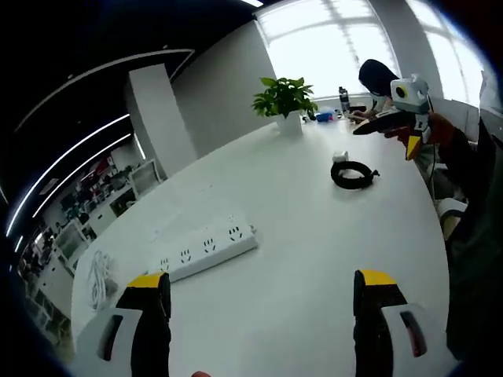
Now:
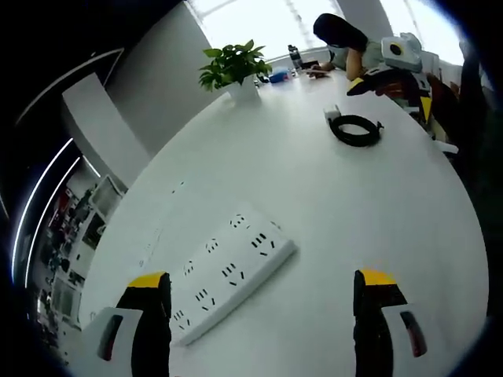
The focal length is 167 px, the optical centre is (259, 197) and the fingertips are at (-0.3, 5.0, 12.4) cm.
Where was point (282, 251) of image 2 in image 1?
[245, 242]
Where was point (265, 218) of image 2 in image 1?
[246, 221]
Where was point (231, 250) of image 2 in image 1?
[216, 231]
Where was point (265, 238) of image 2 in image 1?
[238, 230]
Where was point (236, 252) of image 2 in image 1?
[217, 233]
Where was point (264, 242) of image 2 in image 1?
[236, 232]
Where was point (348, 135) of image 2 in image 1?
[341, 177]
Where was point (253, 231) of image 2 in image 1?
[233, 224]
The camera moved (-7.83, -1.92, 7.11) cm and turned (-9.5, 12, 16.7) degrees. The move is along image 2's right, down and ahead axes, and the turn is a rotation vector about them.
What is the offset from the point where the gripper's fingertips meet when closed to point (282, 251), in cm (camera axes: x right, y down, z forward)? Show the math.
Same point in image 1: (245, 242)
Lens distortion: small
Corrected for the turn = (245, 242) rotated by (9.5, -12, -16.7) degrees = (220, 222)
Disparity in x = 220 - 282 = -62 px
Pixels from centre = 220 - 259 = -39 px
Depth = (focal length × move right - pixels from centre × move ahead) / disparity = (167 × (-7.83) - (-39) × 7.11) / (-62) = (-1307.61 - (-277.29)) / (-62) = -1030.32 / (-62) = 16.6 cm
Right of the camera ≈ 2.4 cm
Down from the camera ≈ 5.6 cm
From the fingertips = (right, down, depth) - fingertips = (2.4, 5.6, 16.6) - (-0.3, 5.0, 12.4) = (2.7, 0.6, 4.2) cm
Between the fingers? no
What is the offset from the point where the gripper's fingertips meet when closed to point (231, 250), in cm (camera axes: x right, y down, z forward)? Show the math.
Same point in image 1: (216, 231)
Lens distortion: small
Corrected for the turn = (216, 231) rotated by (9.5, -12, -16.7) degrees = (187, 221)
Disparity in x = 187 - 231 = -44 px
Pixels from centre = 187 - 259 = -72 px
Depth = (focal length × move right - pixels from centre × move ahead) / disparity = (167 × (-7.83) - (-72) × 7.11) / (-44) = (-1307.61 - (-511.92)) / (-44) = -795.69 / (-44) = 18.1 cm
Right of the camera ≈ -3.1 cm
Down from the camera ≈ 6.0 cm
From the fingertips = (right, down, depth) - fingertips = (-3.1, 6.0, 18.1) - (-0.3, 5.0, 12.4) = (-2.8, 1.0, 5.7) cm
Between the fingers? no
